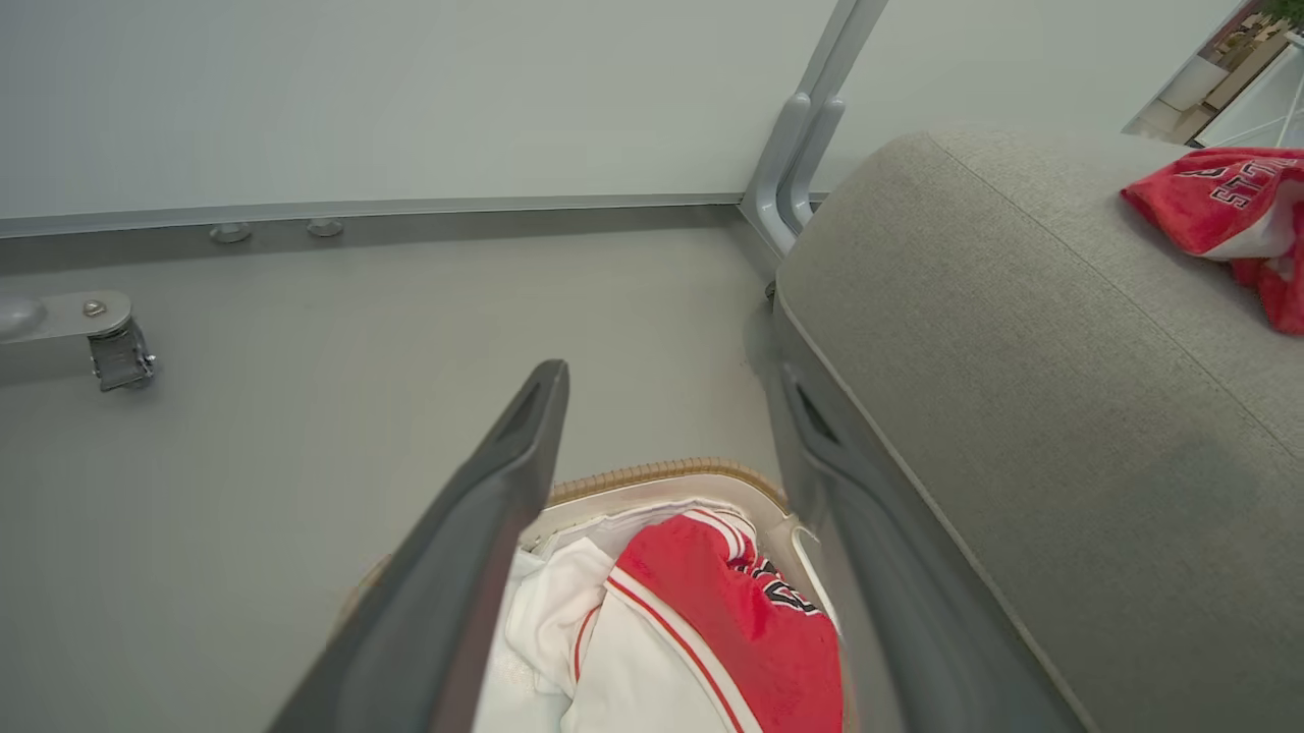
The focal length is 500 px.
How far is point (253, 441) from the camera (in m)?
0.46
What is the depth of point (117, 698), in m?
0.32
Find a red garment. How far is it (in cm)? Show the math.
Pixel: (695, 576)
Edge pixels: (694, 671), (790, 588)
Span in pixels = sqrt((790 - 694)^2 + (671 - 588)^2) = 127 px
Real span: about 8.3 cm
Distance = focal length * real span / span in pixels = 500 * 8.3 / 127 = 32.7 cm
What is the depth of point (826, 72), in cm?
68.4
